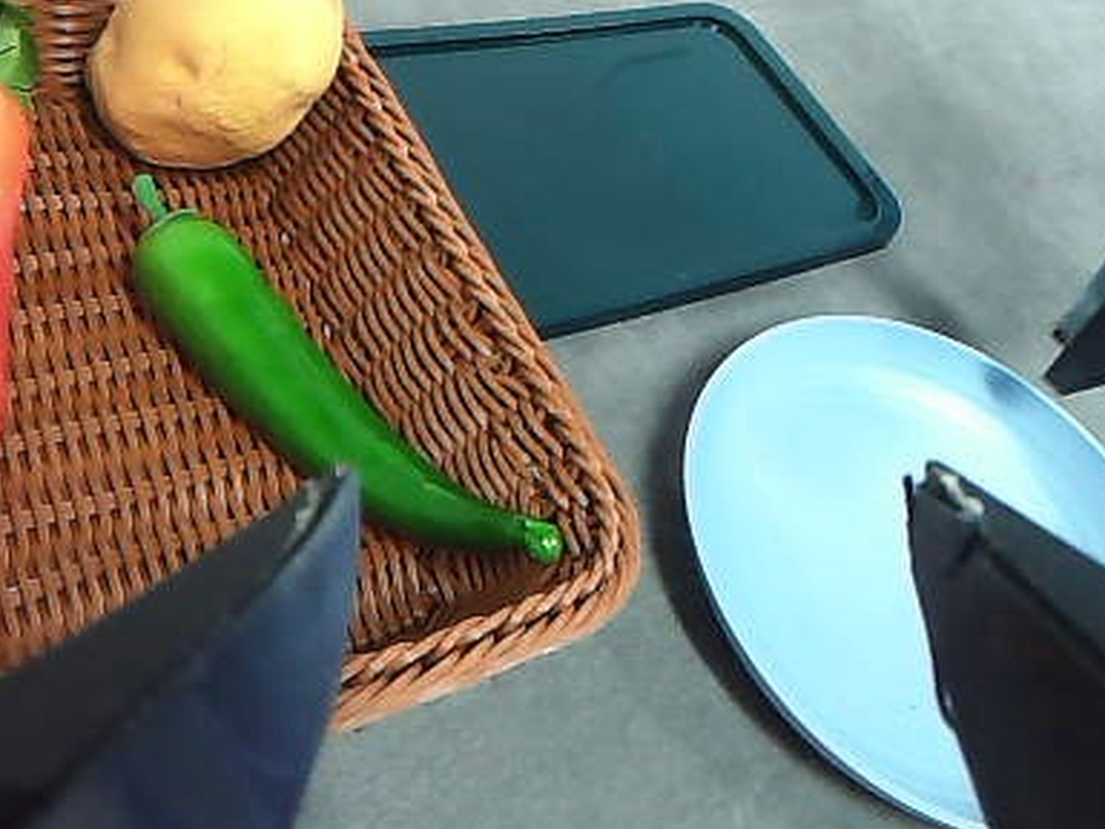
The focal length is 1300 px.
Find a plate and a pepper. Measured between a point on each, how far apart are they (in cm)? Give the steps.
Plate: at (810, 425), depth: about 49.3 cm
Pepper: at (236, 331), depth: about 38.1 cm
Difference in the image plane: about 18.8 cm
Depth difference = 49.3 - 38.1 = 11.2 cm
Straight-line distance = sqrt(difference in the image plane^2 + depth difference^2) = sqrt(18.8^2 + 11.2^2) = 21.9 cm
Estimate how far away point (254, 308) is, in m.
0.386
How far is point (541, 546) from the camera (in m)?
0.342
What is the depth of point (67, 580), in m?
0.342
